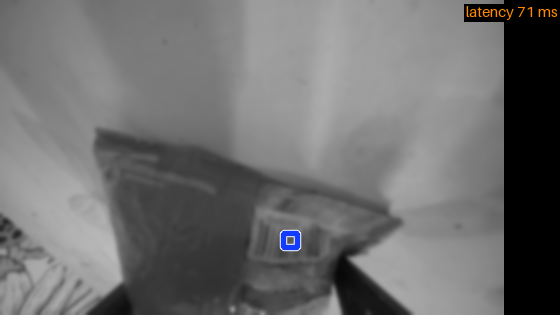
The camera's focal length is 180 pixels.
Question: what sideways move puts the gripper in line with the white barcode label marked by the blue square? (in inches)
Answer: Right 0.7 inches

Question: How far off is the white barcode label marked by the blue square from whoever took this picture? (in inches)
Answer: 2.7 inches

